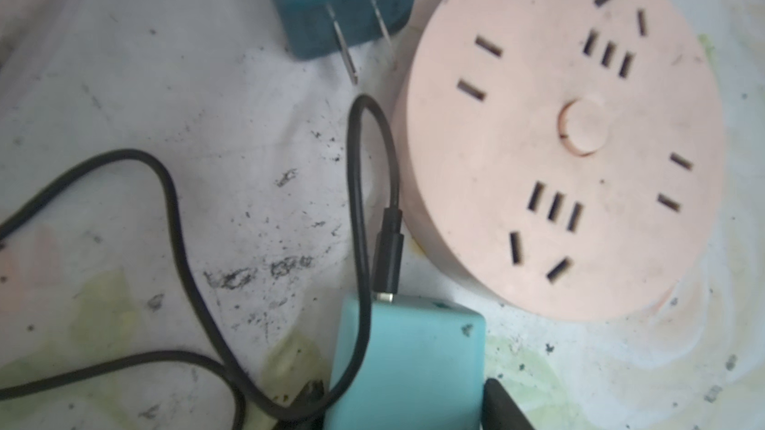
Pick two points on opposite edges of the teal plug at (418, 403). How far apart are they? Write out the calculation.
Physical span ≈ 3.5 cm
Edges: (343, 395), (481, 410)
Span in the image = √((481 - 343)² + (410 - 395)²) = 139 px
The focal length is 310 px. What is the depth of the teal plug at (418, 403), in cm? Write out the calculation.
Depth = focal length × physical span / span in the image = 310 × 3.5 / 139 = 7.8 cm
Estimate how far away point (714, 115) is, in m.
0.094
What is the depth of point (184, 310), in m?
0.093
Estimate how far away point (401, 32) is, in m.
0.108
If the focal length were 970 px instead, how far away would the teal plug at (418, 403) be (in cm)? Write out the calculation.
Depth = focal length × physical span / span in the image = 970 × 3.5 / 139 = 24.4 cm
